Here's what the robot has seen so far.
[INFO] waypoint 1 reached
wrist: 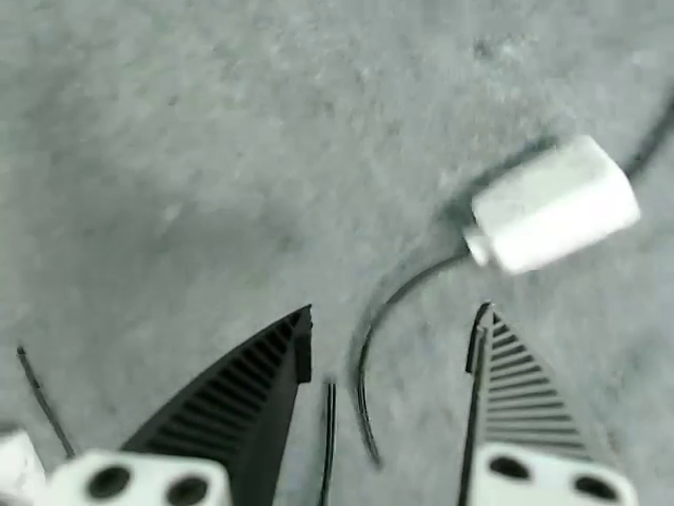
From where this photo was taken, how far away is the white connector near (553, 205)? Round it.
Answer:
0.18m
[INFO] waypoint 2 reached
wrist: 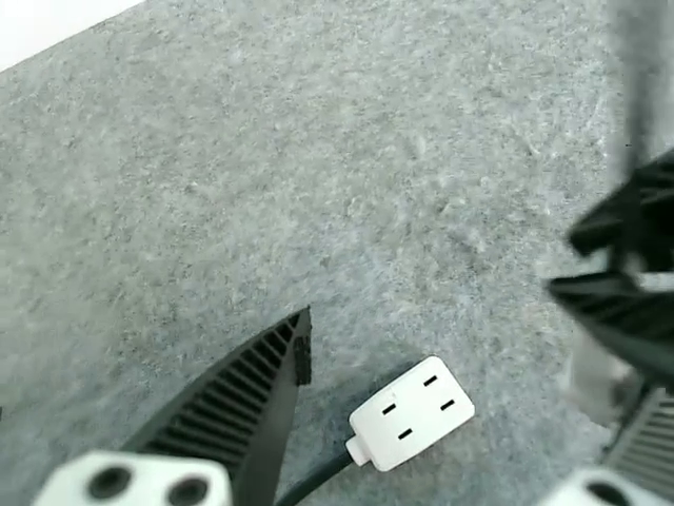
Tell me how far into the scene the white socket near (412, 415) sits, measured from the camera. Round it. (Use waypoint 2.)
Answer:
0.20m
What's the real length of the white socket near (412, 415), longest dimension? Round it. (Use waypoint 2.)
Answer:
0.06m
